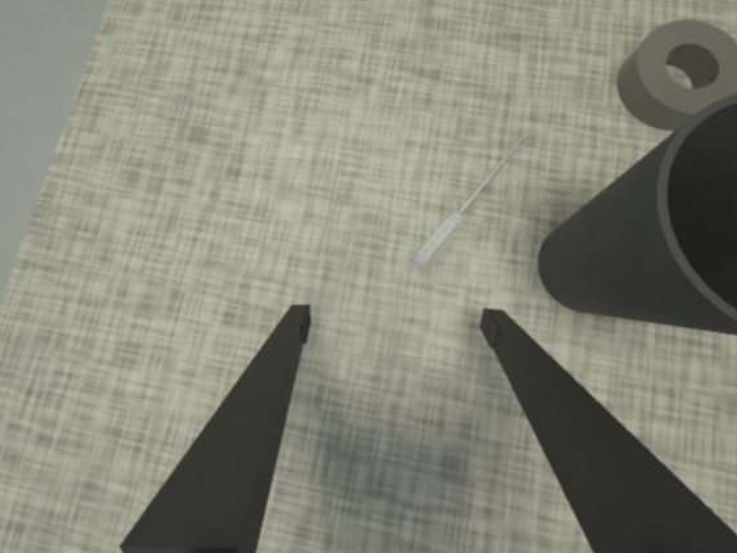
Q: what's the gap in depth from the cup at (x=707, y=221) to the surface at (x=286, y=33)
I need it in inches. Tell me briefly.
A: About 3.1 in.
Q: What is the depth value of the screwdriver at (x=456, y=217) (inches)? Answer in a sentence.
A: It's about 8.5 in away.
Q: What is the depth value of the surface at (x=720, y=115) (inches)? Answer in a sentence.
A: It's about 4.8 in away.
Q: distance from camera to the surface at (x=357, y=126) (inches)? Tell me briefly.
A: Estimated at 9.4 in.
